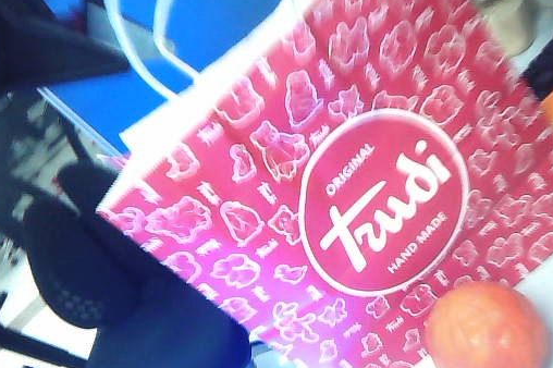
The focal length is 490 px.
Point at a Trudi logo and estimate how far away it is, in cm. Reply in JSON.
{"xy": [375, 233], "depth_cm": 33.5}
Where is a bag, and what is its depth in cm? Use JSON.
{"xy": [326, 184], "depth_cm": 30.9}
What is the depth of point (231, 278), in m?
0.32
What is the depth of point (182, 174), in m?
0.28
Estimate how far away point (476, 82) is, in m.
0.31
